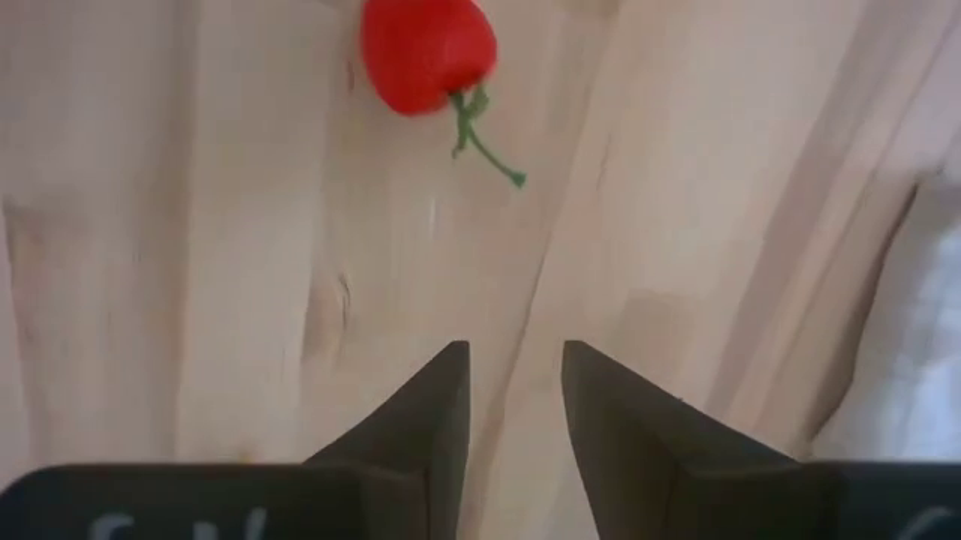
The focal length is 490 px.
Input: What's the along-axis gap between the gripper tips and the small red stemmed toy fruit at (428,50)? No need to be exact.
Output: About 6 cm.
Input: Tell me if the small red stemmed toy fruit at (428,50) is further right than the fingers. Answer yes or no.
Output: No
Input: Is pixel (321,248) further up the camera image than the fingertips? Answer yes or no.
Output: Yes.
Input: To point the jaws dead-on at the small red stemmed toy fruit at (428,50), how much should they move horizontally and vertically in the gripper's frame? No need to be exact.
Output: Left 2 cm; up 7 cm.
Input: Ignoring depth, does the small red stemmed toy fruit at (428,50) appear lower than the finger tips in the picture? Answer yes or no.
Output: No.
